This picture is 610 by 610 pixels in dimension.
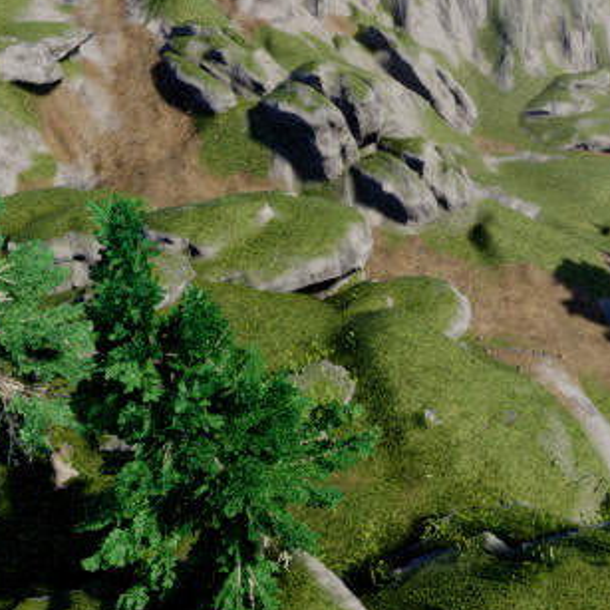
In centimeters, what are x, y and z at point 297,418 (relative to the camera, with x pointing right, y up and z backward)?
(-8, -179, -1061)

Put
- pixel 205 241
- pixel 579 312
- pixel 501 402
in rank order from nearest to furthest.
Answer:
1. pixel 501 402
2. pixel 205 241
3. pixel 579 312

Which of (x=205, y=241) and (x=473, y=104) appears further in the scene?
(x=473, y=104)

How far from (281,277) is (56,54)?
78.2 feet

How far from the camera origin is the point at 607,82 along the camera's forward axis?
2336 inches

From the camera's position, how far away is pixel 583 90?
2321 inches

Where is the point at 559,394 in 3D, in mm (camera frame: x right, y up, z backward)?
(9649, -3303, -23730)

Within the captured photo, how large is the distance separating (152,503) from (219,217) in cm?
1623

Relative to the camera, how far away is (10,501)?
19626mm

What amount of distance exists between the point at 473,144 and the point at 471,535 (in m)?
48.4

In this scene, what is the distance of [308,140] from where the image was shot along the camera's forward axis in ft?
120

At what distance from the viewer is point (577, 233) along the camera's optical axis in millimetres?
43614

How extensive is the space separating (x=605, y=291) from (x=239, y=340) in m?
22.0

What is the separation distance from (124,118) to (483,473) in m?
32.7

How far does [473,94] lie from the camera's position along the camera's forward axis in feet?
202

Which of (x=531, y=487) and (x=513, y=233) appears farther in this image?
(x=513, y=233)

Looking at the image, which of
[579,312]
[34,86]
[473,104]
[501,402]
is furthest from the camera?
[473,104]

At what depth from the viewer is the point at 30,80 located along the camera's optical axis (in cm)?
3764

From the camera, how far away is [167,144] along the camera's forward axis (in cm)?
4003

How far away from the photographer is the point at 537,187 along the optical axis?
2024 inches

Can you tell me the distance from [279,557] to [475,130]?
54360 millimetres

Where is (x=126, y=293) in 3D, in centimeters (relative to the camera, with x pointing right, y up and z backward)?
(-221, 19, -823)

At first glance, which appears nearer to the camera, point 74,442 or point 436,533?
point 436,533
